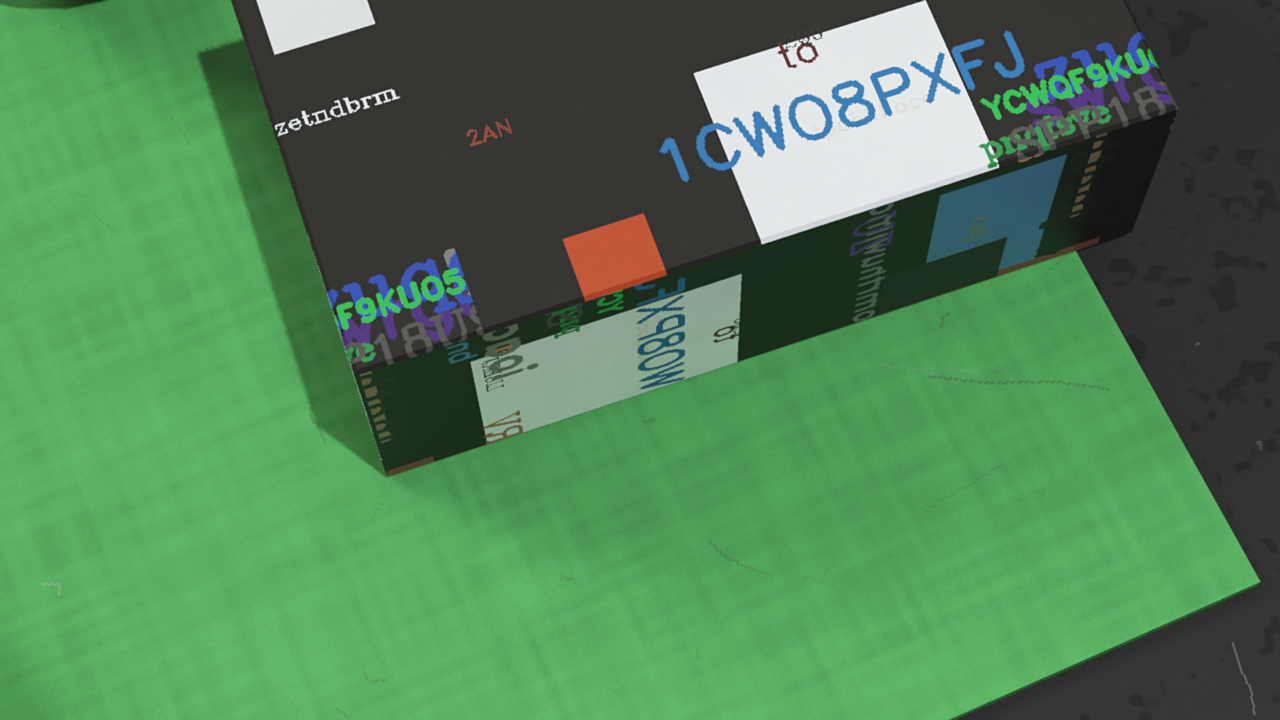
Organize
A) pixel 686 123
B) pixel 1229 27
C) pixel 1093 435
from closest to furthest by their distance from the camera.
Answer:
pixel 686 123 < pixel 1093 435 < pixel 1229 27

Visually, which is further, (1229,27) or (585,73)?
(1229,27)

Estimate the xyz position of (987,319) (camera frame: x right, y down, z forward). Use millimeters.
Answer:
(73, -9, 535)

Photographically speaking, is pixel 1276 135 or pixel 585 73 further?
pixel 1276 135

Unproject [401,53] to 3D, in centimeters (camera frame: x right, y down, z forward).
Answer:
(-4.6, -6.0, 49.6)

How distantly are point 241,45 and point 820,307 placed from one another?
14.5 centimetres

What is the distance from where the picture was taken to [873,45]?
495mm

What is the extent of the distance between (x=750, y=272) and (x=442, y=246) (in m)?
0.060

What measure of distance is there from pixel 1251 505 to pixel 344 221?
0.194m

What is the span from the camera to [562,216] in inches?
19.00

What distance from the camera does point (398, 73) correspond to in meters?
0.495

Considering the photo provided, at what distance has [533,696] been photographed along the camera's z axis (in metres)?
0.506

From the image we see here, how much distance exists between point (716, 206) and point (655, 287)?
0.063 ft

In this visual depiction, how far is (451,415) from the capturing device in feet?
1.657

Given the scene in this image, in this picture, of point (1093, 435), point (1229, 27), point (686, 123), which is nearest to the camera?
point (686, 123)

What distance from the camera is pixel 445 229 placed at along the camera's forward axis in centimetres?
48.2

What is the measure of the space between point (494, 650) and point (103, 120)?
0.149 meters

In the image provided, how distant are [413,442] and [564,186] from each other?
0.210ft

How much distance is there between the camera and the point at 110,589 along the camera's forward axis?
516 millimetres

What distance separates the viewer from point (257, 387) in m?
0.532

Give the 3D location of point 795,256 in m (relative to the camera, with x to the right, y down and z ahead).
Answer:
(0.030, -0.020, 0.491)

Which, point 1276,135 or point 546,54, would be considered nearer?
point 546,54

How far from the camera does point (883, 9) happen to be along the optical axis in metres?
0.498
